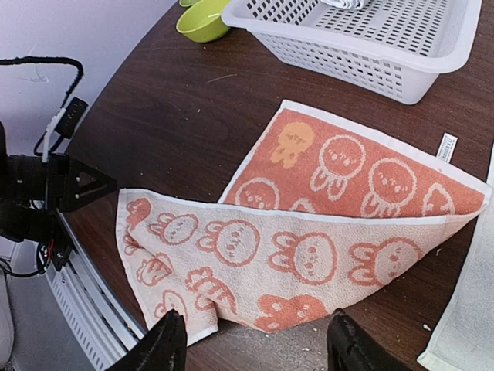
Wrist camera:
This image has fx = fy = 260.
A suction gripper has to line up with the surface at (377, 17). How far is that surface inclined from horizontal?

1 degree

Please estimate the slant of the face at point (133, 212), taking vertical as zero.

80 degrees

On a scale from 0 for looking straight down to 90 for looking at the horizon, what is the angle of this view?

32 degrees

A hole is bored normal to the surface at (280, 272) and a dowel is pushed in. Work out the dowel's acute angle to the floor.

74 degrees

